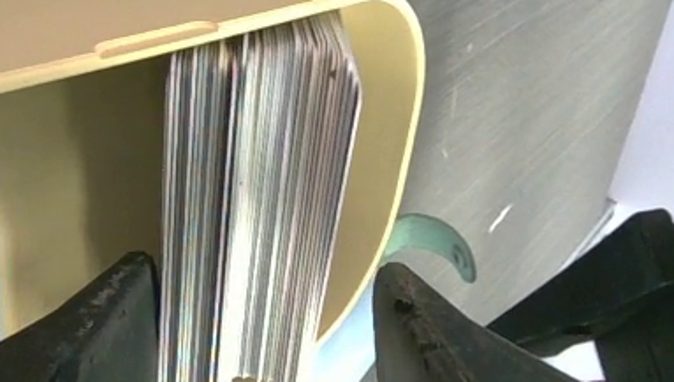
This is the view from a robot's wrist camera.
Pixel [660, 303] sits nine inches from the camera.
Pixel [183, 162] sits five inches from the camera.
Pixel [530, 173] sits nineteen inches from the camera.
Pixel [293, 300] sits six inches from the camera.
Pixel [270, 242] sits six inches from the camera.
Pixel [335, 62] sits five inches from the camera.
The distance from the camera to pixel [613, 110] comes out to twenty-four inches.
